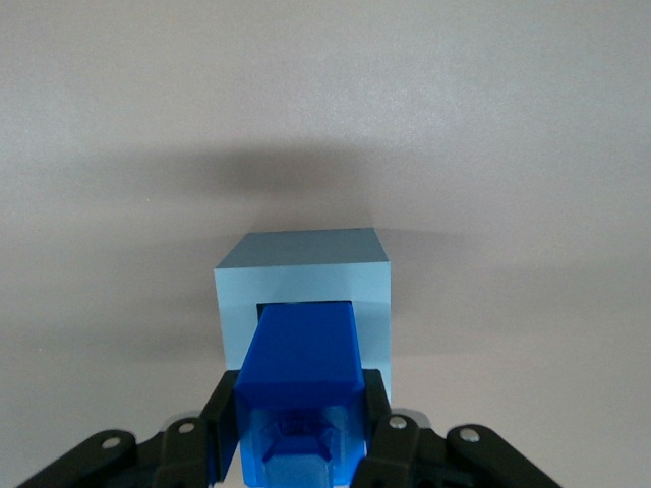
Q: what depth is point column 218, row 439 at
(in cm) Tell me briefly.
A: Somewhere near 11.5cm.
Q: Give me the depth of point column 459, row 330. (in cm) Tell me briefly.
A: About 29.4cm.
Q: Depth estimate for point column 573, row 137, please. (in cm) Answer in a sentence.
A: The depth is 25.8cm.
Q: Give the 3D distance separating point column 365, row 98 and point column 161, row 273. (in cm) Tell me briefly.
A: ~18.8cm
